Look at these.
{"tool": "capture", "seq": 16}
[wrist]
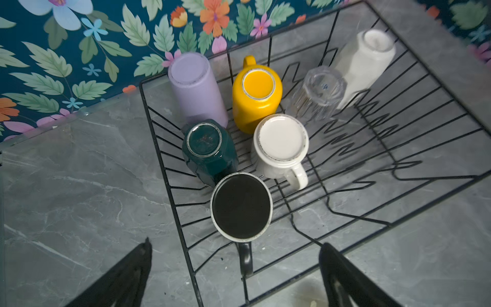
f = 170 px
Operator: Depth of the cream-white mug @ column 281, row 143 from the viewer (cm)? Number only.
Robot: 25.1
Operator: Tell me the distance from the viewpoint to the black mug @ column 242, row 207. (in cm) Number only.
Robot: 21.5
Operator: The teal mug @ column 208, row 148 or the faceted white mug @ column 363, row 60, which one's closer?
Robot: teal mug
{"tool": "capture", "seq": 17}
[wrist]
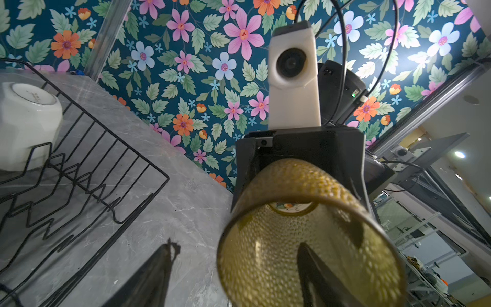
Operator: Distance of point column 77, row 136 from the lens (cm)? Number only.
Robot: 42.1
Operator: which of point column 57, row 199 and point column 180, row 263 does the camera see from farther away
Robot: point column 180, row 263
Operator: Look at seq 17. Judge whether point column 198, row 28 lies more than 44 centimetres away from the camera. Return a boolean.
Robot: True
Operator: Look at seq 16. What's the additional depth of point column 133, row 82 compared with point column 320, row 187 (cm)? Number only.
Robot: 9.4
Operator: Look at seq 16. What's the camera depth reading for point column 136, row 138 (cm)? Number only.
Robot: 38.0
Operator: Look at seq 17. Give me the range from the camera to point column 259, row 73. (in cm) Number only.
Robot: 62.8
